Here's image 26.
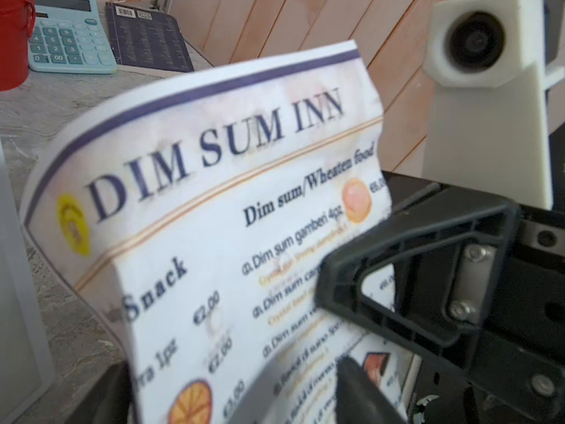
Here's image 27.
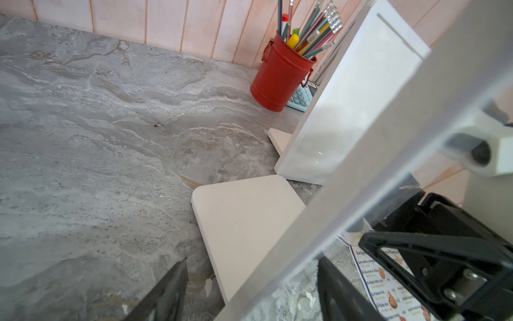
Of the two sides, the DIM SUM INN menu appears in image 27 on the right.
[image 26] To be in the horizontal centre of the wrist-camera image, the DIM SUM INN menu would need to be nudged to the right.
